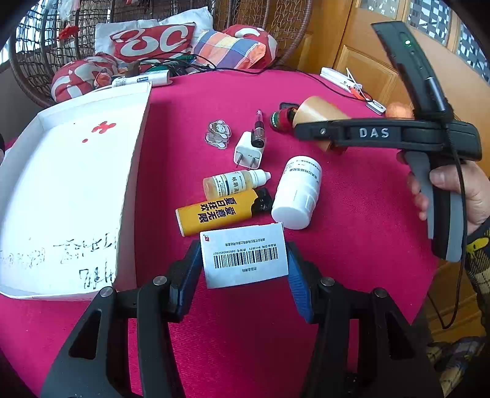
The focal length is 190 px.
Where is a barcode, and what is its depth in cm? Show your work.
Position in the image: (269, 253)
Endpoints: (214, 262), (277, 253)
Apparent span = √((277 − 214)² + (262 − 253)²) = 64 px
Physical span ≈ 3.5 cm
Depth = focal length × physical span ÷ apparent span = 190 × 3.5 ÷ 64 = 10.4 cm
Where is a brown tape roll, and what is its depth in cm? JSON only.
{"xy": [315, 109], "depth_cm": 16.0}
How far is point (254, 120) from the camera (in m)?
0.253
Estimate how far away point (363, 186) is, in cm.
20.1
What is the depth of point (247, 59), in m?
0.412
